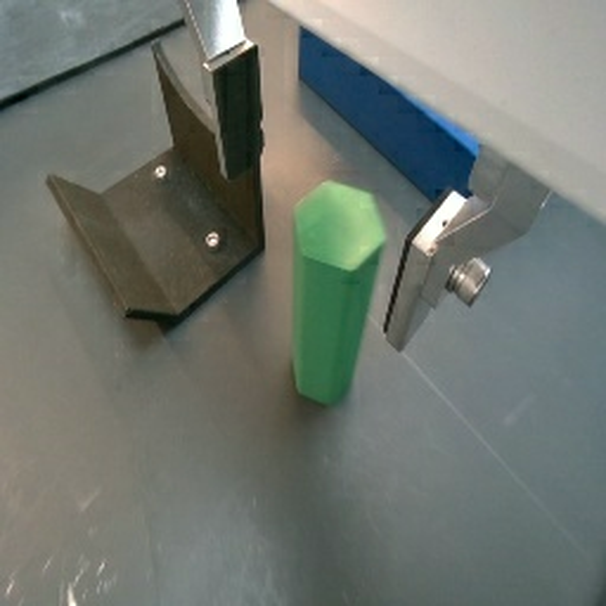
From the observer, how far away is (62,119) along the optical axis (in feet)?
1.149

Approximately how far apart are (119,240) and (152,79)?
184mm

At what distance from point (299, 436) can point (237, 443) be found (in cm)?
3.6

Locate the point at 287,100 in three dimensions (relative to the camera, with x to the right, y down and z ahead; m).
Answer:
(-0.009, -0.152, 0.368)

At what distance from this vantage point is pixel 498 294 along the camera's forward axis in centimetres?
26.7

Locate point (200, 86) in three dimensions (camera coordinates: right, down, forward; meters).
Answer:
(-0.099, -0.167, 0.377)

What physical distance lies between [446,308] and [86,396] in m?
0.243

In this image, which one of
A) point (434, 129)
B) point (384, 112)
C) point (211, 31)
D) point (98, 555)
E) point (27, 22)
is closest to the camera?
point (211, 31)

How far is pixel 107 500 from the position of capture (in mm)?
202

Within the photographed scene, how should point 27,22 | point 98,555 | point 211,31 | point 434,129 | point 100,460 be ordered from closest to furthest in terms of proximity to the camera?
point 211,31 < point 98,555 < point 100,460 < point 434,129 < point 27,22

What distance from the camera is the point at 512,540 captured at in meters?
0.196

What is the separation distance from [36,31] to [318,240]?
1.265ft

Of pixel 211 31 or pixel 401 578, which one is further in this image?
pixel 401 578

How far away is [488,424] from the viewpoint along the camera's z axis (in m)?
0.224

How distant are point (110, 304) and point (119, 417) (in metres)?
0.068

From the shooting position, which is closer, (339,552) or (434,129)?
(339,552)

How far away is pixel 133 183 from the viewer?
30.2cm

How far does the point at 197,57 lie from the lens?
402 mm

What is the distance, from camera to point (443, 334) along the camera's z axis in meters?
0.252

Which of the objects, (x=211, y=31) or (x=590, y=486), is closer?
(x=211, y=31)

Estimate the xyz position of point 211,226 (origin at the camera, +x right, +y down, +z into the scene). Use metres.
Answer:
(-0.065, -0.044, 0.283)

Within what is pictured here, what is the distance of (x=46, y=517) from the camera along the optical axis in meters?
0.198

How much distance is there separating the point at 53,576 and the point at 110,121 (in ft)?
0.956
